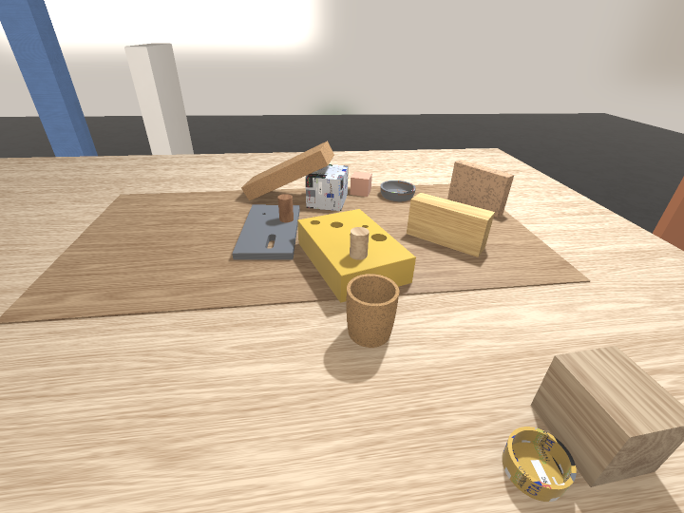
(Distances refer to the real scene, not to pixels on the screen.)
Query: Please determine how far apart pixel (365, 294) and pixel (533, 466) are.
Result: 0.189 m
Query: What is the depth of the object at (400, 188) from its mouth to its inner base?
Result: 0.015 m
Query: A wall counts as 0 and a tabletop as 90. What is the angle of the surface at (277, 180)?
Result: 0°
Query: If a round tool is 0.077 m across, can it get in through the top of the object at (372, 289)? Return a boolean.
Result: false
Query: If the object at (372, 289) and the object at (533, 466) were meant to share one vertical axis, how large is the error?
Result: 0.169 m
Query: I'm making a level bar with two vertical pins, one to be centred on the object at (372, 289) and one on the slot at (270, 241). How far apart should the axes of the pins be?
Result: 0.199 m
